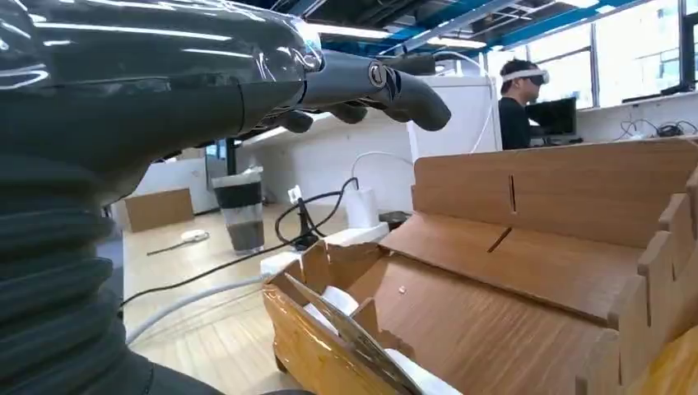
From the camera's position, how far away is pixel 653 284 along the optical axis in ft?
0.444

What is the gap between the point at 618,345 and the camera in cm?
12.4

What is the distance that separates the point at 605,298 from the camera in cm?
18.5

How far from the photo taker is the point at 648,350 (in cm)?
13.6

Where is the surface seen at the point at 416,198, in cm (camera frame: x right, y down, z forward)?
(6.1, -0.1, 35.0)

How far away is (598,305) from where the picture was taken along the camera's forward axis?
183 mm

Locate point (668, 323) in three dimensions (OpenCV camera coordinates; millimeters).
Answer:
(130, 51, 144)

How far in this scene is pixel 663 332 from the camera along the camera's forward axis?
142 mm

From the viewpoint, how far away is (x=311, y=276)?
31.9 cm

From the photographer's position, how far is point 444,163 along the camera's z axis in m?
0.307

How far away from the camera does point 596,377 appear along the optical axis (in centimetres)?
11.8

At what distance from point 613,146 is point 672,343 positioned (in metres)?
0.103

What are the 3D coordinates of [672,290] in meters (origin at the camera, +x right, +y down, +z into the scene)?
(0.131, 0.038, 0.144)
